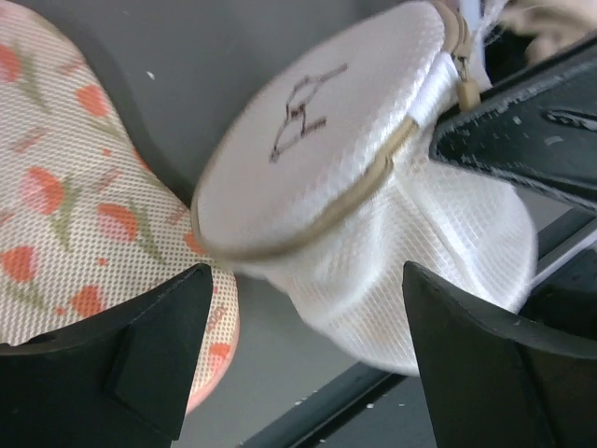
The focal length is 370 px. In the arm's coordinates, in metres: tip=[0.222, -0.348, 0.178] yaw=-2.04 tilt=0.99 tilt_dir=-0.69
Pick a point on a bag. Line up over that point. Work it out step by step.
Bag: at (334, 195)
Spot straight below the gripper: (300, 270)
Gap right in the image ≈ 0.006 m
Gap up in the image ≈ 0.029 m
Image right, in the arm's axes = (cos(yaw), sin(yaw)) = (cos(-2.04), sin(-2.04)) = (-0.452, -0.892)
Image up, in the arm's axes = (-sin(yaw), cos(yaw)) = (0.892, -0.452)
Move = gap right · image right + gap up · image up = 0.006 · (-0.452, -0.892) + 0.029 · (0.892, -0.452) = (0.023, -0.018) m
New position = tip + move = (0.222, -0.348) + (0.023, -0.018) = (0.245, -0.366) m
Distance to move = √(0.023² + (-0.018)²) = 0.029 m
Lined up before moving (within 0.02 m)? 0.029 ≥ 0.02, so no
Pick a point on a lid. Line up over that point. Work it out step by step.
Lid: at (312, 131)
Spot straight below the gripper: (300, 270)
Gap right in the image ≈ 0.006 m
Gap up in the image ≈ 0.061 m
Image right, in the arm's axes = (cos(yaw), sin(yaw)) = (cos(-2.04), sin(-2.04)) = (-0.452, -0.892)
Image up, in the arm's axes = (-sin(yaw), cos(yaw)) = (0.892, -0.452)
Move = gap right · image right + gap up · image up = 0.006 · (-0.452, -0.892) + 0.061 · (0.892, -0.452) = (0.052, -0.033) m
New position = tip + move = (0.222, -0.348) + (0.052, -0.033) = (0.274, -0.381) m
Distance to move = √(0.052² + (-0.033)²) = 0.062 m
Lined up before moving (within 0.02 m)? 0.062 ≥ 0.02, so no
